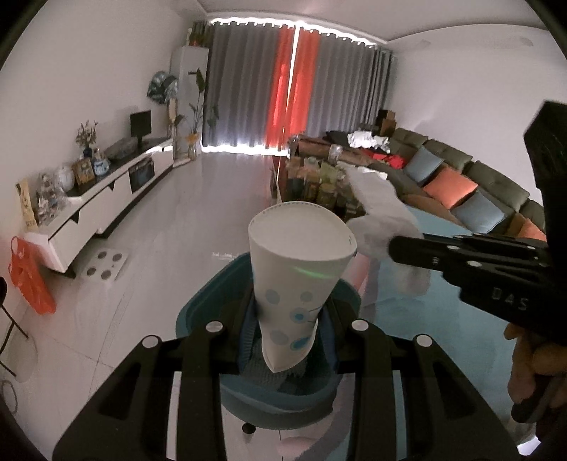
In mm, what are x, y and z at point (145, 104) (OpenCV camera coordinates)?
(-1674, -1497, 1869)

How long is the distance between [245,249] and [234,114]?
270.0 cm

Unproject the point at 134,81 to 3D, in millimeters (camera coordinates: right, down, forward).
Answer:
(-1628, -1597, 1479)

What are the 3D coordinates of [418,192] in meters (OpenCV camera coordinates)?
(1.158, -0.333, 1.633)

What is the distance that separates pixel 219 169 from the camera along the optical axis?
2.592 meters

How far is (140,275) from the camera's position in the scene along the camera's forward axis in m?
1.018

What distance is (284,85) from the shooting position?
114.08 inches

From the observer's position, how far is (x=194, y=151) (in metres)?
2.798

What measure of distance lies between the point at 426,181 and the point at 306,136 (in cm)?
183.9

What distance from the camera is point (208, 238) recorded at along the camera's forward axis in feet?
4.666

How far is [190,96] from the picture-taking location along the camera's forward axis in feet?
7.927

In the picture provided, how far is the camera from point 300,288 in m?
0.082

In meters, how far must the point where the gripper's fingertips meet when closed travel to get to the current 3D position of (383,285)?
0.159

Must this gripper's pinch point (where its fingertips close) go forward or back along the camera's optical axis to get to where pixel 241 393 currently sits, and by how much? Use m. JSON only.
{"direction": "forward", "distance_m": 0.027}

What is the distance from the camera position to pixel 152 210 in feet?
5.251

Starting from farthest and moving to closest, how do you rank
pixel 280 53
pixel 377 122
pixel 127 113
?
pixel 377 122 > pixel 280 53 > pixel 127 113

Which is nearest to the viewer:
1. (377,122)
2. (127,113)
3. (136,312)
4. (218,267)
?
(136,312)

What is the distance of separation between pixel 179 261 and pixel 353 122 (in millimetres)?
3454

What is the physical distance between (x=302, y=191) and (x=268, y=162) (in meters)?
2.017

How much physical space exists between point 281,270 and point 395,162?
264.7 cm

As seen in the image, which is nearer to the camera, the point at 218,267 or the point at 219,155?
the point at 218,267

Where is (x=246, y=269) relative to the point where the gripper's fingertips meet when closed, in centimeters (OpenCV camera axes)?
(-5.9, 2.3, 18.6)

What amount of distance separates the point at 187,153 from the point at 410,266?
10.691 ft

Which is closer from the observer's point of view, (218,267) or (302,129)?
(218,267)

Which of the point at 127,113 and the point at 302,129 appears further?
the point at 302,129

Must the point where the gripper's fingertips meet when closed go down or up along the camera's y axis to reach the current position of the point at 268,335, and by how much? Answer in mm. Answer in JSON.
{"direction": "down", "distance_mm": 20}

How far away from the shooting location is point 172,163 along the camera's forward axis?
2.426 meters
